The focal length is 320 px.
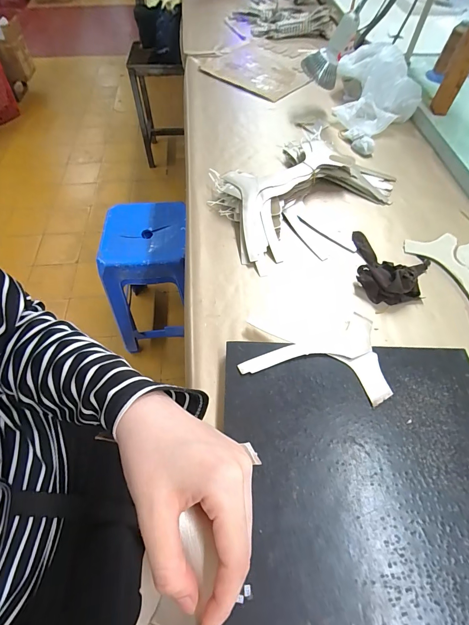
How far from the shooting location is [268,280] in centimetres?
48.0

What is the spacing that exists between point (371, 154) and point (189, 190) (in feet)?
1.222

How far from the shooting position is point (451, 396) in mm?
365

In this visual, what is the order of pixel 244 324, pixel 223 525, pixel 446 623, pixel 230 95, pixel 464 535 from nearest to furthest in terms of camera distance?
pixel 223 525
pixel 446 623
pixel 464 535
pixel 244 324
pixel 230 95

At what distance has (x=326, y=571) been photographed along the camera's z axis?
28.4 cm

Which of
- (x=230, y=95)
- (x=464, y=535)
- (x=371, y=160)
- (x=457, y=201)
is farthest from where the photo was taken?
(x=230, y=95)

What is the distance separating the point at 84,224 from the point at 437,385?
1.514 m

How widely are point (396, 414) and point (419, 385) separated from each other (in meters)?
0.048

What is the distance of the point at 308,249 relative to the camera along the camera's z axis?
1.683ft

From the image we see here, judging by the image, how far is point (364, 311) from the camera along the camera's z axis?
449 mm

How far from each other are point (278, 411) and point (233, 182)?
0.382 m

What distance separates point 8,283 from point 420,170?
0.699 metres

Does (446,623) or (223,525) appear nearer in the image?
(223,525)

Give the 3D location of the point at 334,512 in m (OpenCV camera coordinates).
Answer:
(0.097, 0.195, 0.308)

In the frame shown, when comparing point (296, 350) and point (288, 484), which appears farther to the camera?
point (296, 350)

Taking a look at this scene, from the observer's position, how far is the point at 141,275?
2.808ft

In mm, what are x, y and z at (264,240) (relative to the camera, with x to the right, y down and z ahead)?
(48, -113, 502)

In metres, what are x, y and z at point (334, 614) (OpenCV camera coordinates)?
(0.084, 0.255, 0.268)

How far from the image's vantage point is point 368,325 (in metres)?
0.423

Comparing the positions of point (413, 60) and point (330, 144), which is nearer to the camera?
point (330, 144)

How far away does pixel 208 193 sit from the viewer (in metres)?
0.588

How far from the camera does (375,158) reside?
2.091ft

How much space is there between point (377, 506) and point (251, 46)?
1.042m
